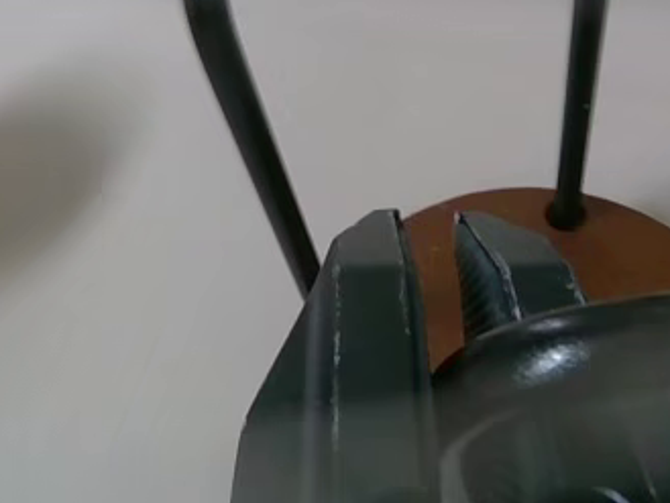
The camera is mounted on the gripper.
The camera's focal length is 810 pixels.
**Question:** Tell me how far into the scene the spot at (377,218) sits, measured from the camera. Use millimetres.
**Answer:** 90 mm

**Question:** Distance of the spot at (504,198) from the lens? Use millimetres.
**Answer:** 193 mm

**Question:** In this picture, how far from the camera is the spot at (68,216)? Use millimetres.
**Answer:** 241 mm

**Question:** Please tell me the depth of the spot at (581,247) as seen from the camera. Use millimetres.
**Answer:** 181 mm

